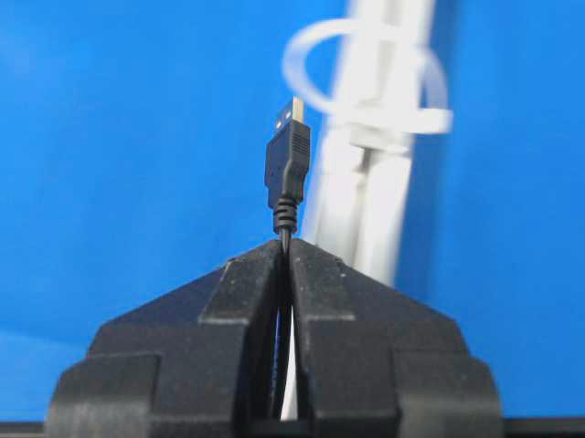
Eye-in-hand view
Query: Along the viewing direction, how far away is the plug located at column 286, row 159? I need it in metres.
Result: The camera is 0.148 metres from the plug located at column 286, row 159.
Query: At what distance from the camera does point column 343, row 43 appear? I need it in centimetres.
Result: Depth: 26.9 centimetres.
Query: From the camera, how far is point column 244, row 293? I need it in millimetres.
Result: The depth is 112 millimetres.
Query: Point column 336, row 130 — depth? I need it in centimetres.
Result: Point column 336, row 130 sits about 21.9 centimetres away.
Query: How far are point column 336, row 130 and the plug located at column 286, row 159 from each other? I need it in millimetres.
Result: I'd say 75 millimetres.
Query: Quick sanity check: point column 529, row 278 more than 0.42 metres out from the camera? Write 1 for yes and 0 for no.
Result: 0
